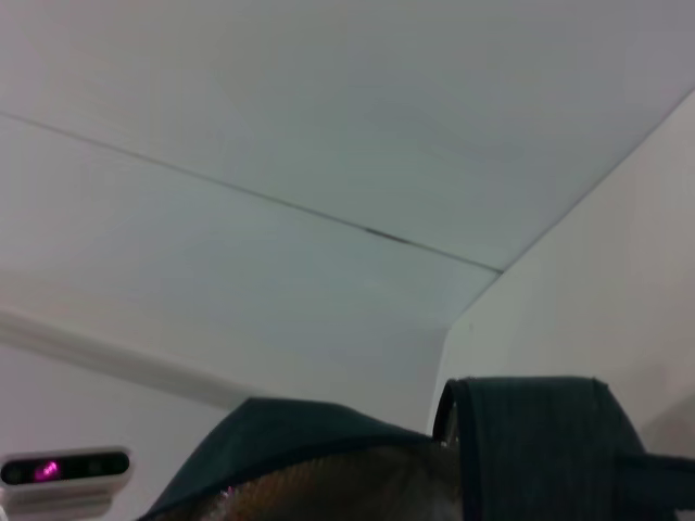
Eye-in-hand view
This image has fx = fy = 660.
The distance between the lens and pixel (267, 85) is 19 inches.
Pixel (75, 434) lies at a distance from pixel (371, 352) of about 27 inches.
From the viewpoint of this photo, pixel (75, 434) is 49 inches away.
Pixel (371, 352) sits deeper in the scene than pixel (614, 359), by 18 inches.
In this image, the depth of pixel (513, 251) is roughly 24 inches.
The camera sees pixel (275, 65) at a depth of 19 inches.
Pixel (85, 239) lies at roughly 31 inches from the camera.
